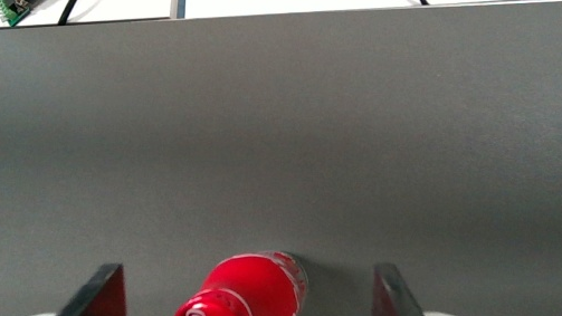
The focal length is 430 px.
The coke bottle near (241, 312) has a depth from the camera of 0.17 m.
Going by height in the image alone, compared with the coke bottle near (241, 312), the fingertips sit higher.
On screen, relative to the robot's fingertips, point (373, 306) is lower.
